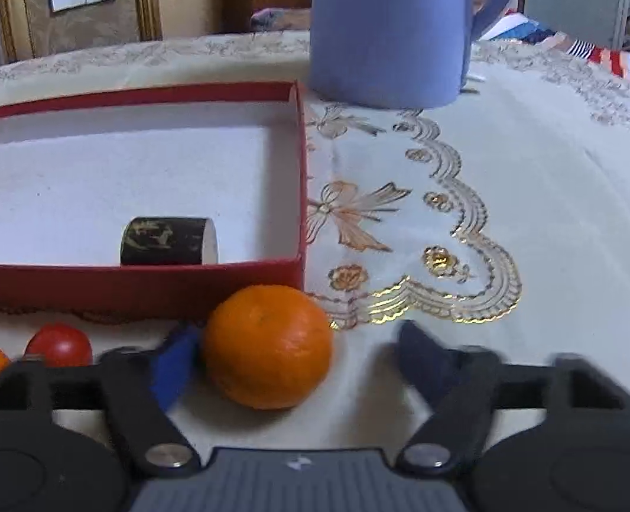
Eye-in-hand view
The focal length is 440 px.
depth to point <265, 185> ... 252 millimeters
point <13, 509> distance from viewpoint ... 40 millimeters
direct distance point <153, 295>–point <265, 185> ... 112 millimeters
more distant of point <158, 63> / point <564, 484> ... Point <158, 63>
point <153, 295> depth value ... 161 millimeters
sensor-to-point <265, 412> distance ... 145 millimeters
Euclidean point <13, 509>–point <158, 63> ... 527 millimeters
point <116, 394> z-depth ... 74 millimeters
